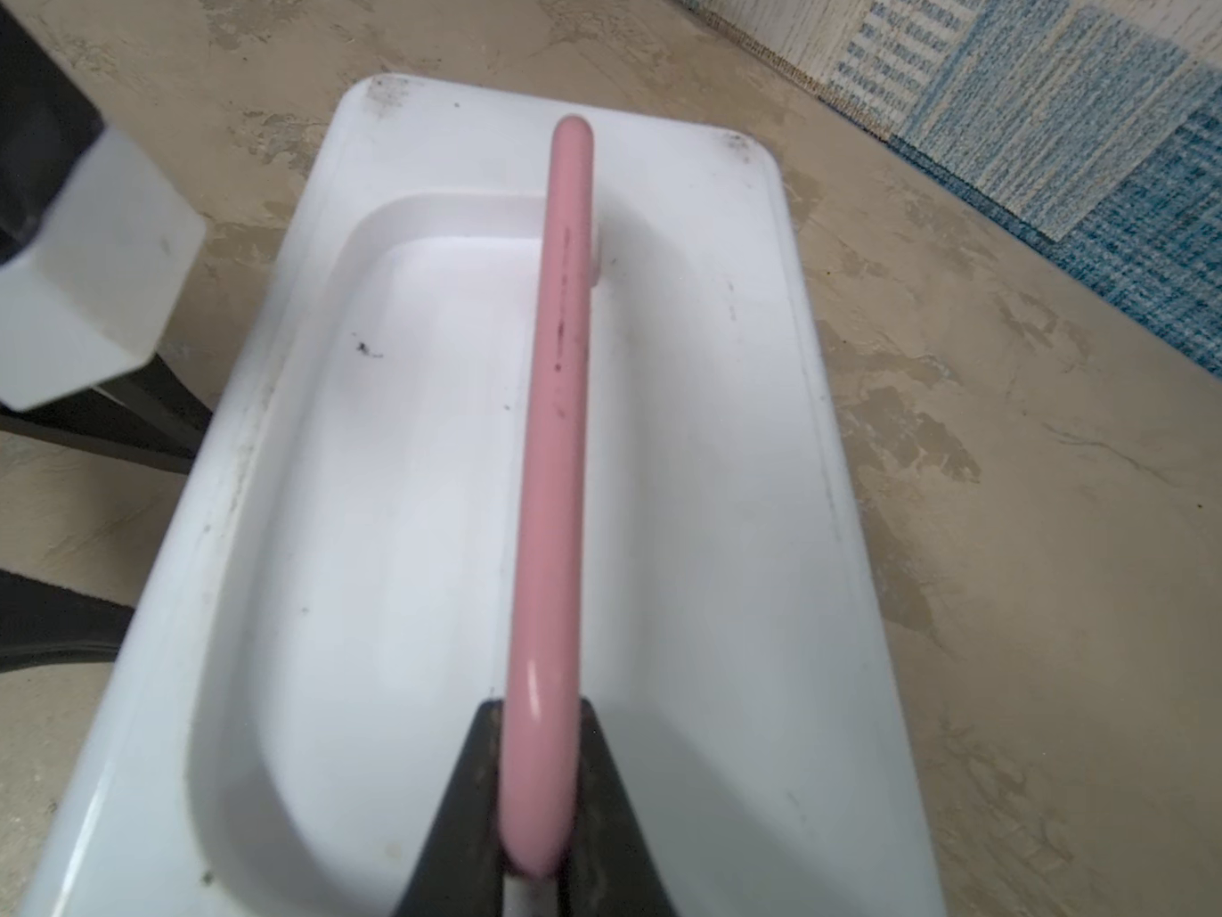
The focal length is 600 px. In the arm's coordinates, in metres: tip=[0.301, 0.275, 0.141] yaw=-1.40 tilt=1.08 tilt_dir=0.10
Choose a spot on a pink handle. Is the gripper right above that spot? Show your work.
Pink handle: at (540, 714)
Spot straight below the gripper: (527, 744)
Gap right in the image ~ -0.002 m
Gap up in the image ~ -0.001 m
Image right, in the arm's axes = (cos(yaw), sin(yaw)) = (cos(-1.40), sin(-1.40)) = (0.170, -0.985)
Image up, in the arm's axes = (-sin(yaw), cos(yaw)) = (0.985, 0.170)
Move = gap right * image right + gap up * image up = -0.002 * (0.170, -0.985) + (-0.001) * (0.985, 0.170) = (-0.001, 0.002) m
Target = tip + move = (0.301, 0.275) + (-0.001, 0.002) = (0.300, 0.277) m
Length of the move = sqrt((-0.001)**2 + 0.002**2) = 0.002 m
Lined up (within 0.02 m)? 0.002 < 0.02, so yes
